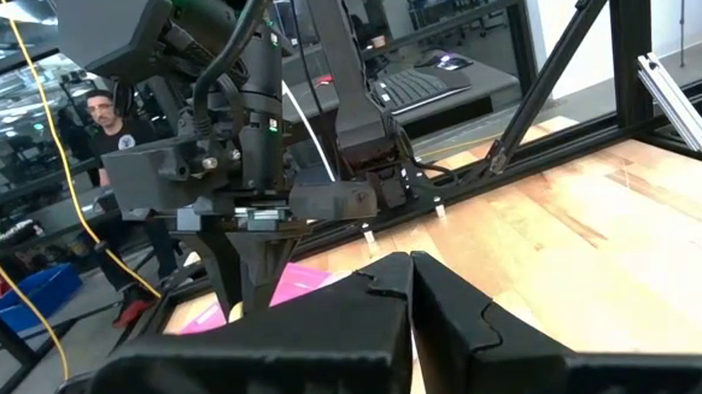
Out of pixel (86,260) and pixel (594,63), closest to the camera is pixel (594,63).
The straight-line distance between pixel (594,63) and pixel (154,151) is 3.29 m.
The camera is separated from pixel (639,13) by 0.48 m.
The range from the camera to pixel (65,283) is 2.98 m.
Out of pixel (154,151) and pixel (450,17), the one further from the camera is pixel (450,17).
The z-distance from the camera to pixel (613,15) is 0.49 m.
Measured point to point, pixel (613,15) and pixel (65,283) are 3.64 m apart.
